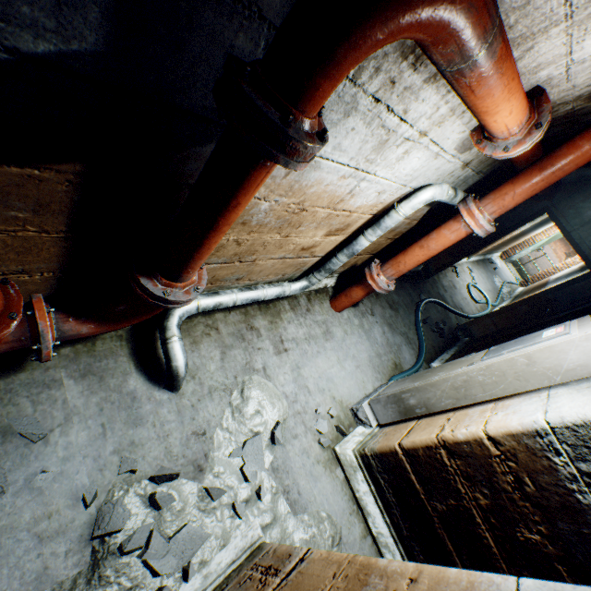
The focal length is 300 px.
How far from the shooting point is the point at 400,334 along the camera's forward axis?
4355 millimetres

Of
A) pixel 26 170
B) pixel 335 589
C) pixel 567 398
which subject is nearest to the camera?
pixel 26 170

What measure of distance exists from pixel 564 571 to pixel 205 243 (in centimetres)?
269

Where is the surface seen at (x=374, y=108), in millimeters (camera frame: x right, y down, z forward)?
(354, -837, 1323)

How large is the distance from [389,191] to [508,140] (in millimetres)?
730

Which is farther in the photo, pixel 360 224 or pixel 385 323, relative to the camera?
pixel 385 323

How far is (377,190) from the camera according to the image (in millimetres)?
2086

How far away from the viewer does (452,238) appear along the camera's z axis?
2.65 metres

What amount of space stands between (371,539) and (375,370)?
63.7 inches

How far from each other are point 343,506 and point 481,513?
3.34 feet

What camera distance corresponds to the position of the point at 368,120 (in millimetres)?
1380

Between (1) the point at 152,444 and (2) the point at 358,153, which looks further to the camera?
(1) the point at 152,444

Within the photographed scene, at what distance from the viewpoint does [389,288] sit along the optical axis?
3.13m

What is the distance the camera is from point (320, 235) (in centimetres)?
239

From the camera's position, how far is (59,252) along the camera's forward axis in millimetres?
1285

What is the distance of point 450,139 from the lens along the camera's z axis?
1.88 metres

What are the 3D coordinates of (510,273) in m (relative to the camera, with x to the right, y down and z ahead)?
(8.96, -0.91, 12.34)

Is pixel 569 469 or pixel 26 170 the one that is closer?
pixel 26 170

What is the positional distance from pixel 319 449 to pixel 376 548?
899 mm

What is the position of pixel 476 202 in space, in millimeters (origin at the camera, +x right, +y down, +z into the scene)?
(1517, -776, 2471)

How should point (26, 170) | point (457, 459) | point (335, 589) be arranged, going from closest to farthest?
point (26, 170), point (335, 589), point (457, 459)

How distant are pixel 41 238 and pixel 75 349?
927 mm

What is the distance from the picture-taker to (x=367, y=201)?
7.14 ft
